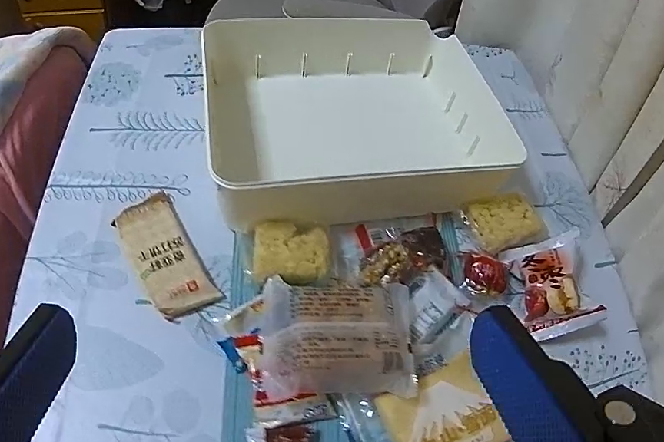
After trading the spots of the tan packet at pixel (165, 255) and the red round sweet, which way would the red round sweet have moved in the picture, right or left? left
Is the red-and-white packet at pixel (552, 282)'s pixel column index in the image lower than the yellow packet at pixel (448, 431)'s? no
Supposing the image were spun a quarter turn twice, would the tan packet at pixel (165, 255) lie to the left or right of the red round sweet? right
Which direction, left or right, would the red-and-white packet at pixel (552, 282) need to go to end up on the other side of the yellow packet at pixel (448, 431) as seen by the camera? left
